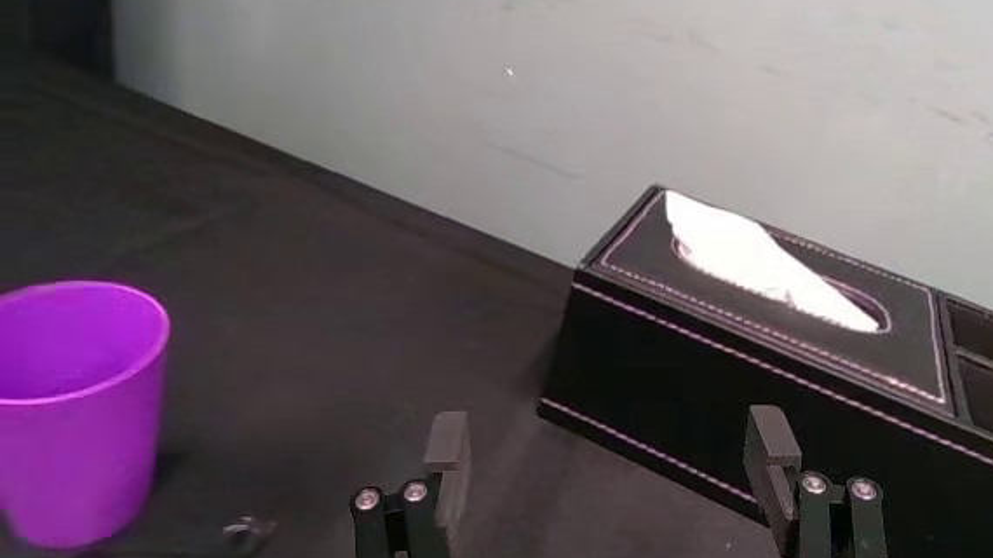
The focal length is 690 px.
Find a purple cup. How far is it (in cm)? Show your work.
Location: (82, 342)
Endpoints: (85, 283), (85, 543)
Span in pixels = 543 - 283 = 260 px
Actual span ~ 9.4 cm
Distance from the camera = focal length * actual span / span in pixels = 690 * 9.4 / 260 = 24.9 cm
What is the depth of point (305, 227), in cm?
46.9
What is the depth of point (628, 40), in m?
0.685
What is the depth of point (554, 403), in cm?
35.5
